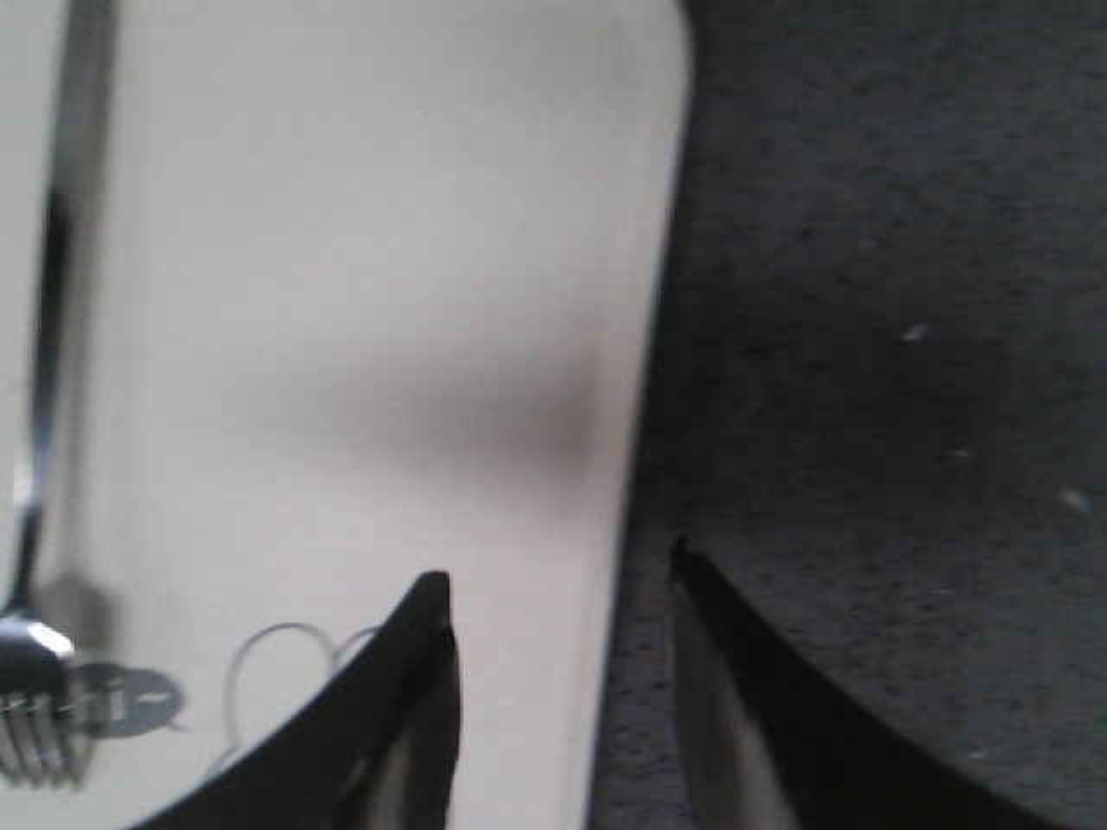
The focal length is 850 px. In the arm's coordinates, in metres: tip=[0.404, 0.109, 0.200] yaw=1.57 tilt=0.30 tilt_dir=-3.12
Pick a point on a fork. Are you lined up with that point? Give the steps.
Fork: at (40, 716)
Spot straight below the gripper: (569, 511)
Gap right in the image ≈ -0.125 m
Gap up in the image ≈ -0.046 m
Image right, in the arm's axes = (cos(yaw), sin(yaw)) = (cos(1.57), sin(1.57)) = (0.001, 1.000)
Image up, in the arm's axes = (-sin(yaw), cos(yaw)) = (-1.000, 0.001)
Move = gap right × image right + gap up × image up = -0.125 × (0.001, 1.000) + (-0.046) × (-1.000, 0.001) = (0.046, -0.125) m
New position = tip + move = (0.404, 0.109) + (0.046, -0.125) = (0.450, -0.016) m
Distance to move = √(0.046² + (-0.125)²) = 0.133 m
Lined up (within 0.02 m)? 0.133 ≥ 0.02, so no
